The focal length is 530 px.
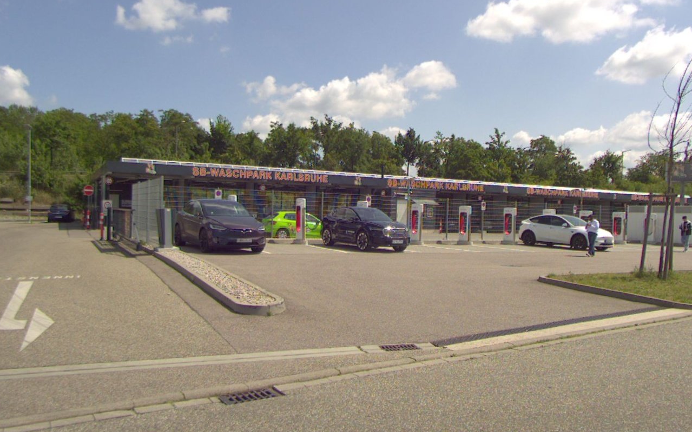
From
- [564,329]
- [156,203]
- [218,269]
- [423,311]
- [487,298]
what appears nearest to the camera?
[564,329]

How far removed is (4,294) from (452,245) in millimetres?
17344

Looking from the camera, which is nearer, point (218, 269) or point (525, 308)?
point (525, 308)

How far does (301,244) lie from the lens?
19.6m

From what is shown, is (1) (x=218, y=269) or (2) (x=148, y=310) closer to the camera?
(2) (x=148, y=310)

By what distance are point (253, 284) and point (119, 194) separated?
3812 cm

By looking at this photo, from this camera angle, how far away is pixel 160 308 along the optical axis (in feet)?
25.8

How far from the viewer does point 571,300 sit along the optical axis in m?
10.1

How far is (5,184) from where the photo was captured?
47.8m

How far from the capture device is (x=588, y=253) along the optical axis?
68.1ft

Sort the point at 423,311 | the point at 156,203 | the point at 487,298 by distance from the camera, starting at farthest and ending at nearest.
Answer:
1. the point at 156,203
2. the point at 487,298
3. the point at 423,311

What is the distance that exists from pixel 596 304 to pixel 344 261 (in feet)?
21.4

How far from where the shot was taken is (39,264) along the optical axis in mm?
11484

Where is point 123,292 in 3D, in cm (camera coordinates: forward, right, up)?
(892, -377, -124)

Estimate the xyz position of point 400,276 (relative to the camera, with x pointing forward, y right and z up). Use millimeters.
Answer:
(11932, 1216, -1306)

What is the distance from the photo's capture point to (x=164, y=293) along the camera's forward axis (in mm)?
8825

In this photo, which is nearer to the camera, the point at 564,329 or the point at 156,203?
the point at 564,329

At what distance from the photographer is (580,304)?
9.59 metres

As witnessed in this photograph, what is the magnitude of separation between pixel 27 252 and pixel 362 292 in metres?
9.83

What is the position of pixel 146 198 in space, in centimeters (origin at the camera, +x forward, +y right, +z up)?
(1751, -661, 56)

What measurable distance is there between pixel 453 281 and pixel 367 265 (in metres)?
2.80

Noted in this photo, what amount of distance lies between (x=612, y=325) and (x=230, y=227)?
36.6 feet

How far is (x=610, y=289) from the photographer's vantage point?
36.5 ft
